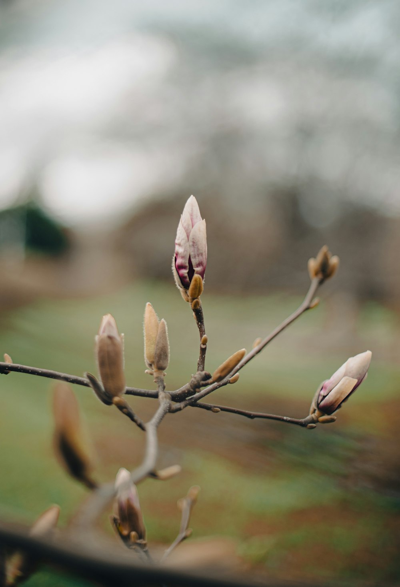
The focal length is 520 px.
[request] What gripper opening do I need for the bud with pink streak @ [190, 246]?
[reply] About 1.5 cm.
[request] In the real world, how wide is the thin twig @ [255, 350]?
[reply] About 0.3 cm.
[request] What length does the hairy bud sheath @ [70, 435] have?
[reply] About 3.5 cm.
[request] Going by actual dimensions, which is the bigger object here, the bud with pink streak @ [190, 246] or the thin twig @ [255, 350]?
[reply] The thin twig.
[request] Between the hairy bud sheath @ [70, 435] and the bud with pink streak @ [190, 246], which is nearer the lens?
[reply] The hairy bud sheath.
